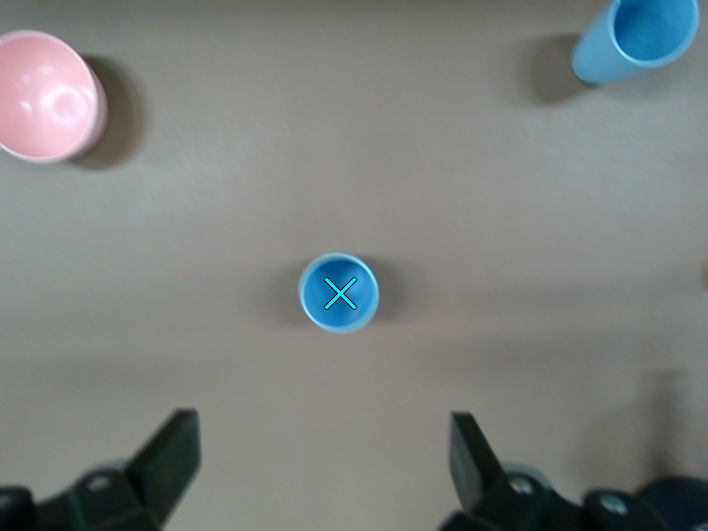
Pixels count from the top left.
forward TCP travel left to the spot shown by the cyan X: 14.8 inches
